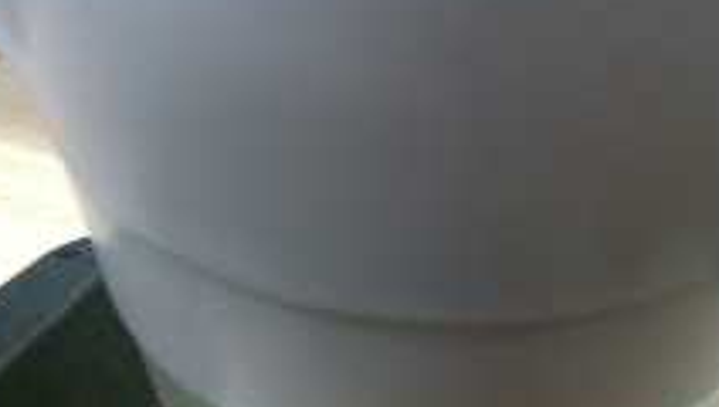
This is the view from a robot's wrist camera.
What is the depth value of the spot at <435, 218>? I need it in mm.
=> Estimated at 60mm.
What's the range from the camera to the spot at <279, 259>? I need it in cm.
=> It's roughly 6.7cm from the lens.
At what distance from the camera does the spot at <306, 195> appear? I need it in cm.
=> It's about 6.1cm away.
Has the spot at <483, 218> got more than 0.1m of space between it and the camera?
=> no
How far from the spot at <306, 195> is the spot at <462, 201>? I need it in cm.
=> Best guess: 1.3cm.
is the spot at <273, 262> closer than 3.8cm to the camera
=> no
